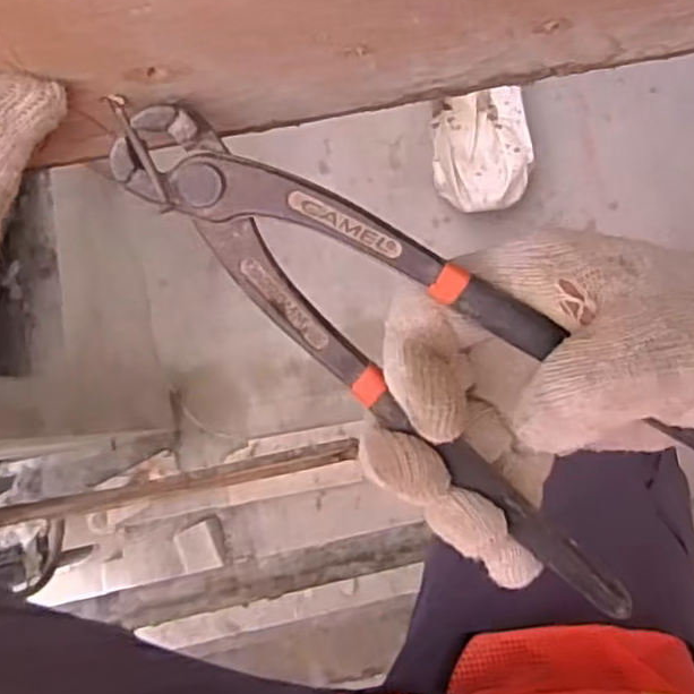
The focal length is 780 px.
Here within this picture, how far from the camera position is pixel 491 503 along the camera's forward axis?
9.98 inches

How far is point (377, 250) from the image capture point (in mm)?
238

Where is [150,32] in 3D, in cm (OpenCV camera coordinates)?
(-4.9, -8.1, 19.9)

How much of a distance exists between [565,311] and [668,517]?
0.388 metres

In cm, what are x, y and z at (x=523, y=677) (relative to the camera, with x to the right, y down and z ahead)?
(10.6, 19.1, 46.4)

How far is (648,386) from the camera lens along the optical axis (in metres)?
0.214

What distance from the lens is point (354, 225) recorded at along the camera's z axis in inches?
9.33

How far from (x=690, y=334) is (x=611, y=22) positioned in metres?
0.101

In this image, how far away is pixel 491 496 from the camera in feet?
0.837

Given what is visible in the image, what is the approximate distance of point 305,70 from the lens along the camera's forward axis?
0.232 m

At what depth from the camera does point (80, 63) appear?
211mm

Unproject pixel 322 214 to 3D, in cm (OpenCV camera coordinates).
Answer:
(-0.6, -4.1, 23.7)

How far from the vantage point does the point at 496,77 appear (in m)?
0.255

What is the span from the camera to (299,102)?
0.255 meters
